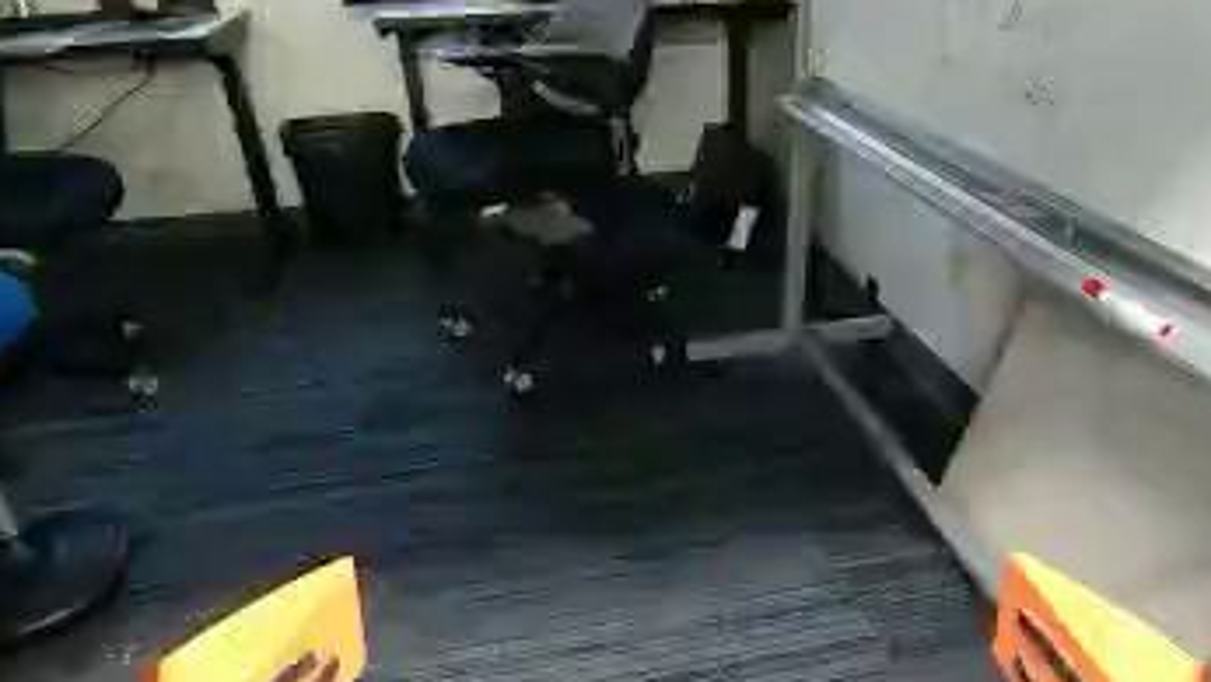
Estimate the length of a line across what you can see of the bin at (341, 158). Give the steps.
Real size ≈ 42.2 cm
Edge pixels: (338, 113), (349, 241)
Size in the image = √((349 − 338)² + (241 − 113)²) = 128 px
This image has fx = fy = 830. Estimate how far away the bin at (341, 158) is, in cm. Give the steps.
Distance from the camera = focal length × real size ÷ size in the image = 830 × 42.2 ÷ 128 = 273.6 cm
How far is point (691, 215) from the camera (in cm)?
296.1
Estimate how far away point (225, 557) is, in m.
1.531
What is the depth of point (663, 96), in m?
3.053
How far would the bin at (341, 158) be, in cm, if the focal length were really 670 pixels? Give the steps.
Distance from the camera = focal length × real size ÷ size in the image = 670 × 42.2 ÷ 128 = 220.9 cm
